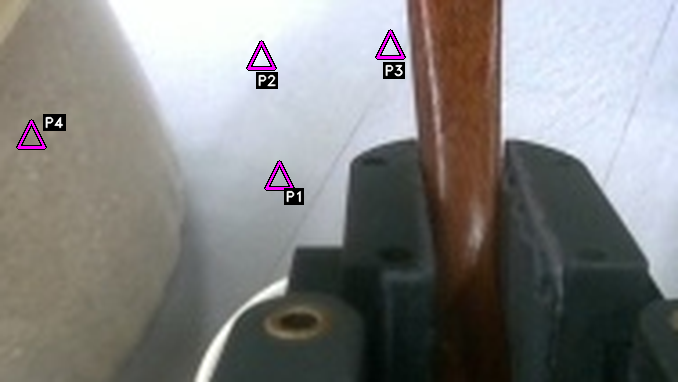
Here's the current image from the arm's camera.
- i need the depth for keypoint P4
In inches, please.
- about 6.9 inches
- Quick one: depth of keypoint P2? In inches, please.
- about 12.8 inches
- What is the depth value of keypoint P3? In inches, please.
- about 12.4 inches
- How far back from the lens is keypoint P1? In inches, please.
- about 11.2 inches
